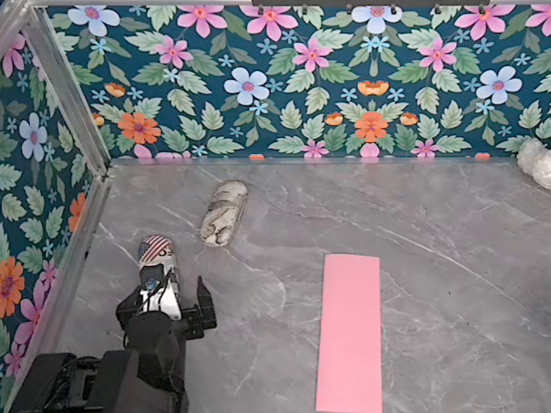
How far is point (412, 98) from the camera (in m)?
1.139
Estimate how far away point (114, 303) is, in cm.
101.2
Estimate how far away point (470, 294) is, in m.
1.024
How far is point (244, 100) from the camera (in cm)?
113.6
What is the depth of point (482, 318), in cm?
99.1
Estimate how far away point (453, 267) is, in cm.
105.8
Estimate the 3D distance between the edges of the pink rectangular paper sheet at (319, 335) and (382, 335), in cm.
10.7
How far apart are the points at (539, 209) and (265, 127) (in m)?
0.591
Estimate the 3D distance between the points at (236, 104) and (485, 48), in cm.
50.3
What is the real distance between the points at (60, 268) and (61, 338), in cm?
18.6
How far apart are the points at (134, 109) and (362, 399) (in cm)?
73.6
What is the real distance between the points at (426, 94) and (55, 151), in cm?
74.3
